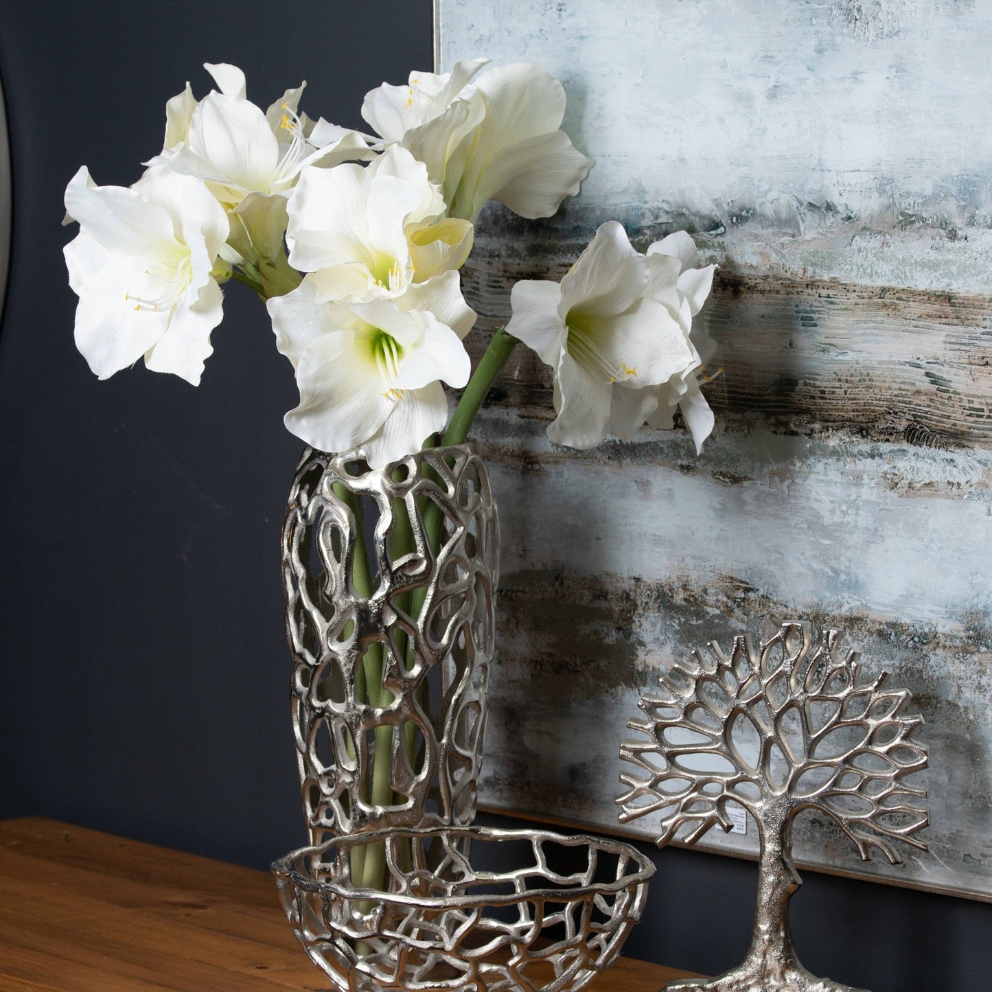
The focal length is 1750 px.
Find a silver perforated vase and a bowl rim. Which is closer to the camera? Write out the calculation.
Silver perforated vase: at (390, 635), depth ≈ 128.5 cm
Bowl rim: at (465, 900), depth ≈ 114.8 cm
Compare the depths: 114.8 < 128.5
Closer: bowl rim
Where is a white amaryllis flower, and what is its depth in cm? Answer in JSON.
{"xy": [616, 338], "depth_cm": 128.1}
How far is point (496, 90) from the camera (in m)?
1.341
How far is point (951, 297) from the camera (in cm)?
128.9
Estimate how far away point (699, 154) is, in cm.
137.4
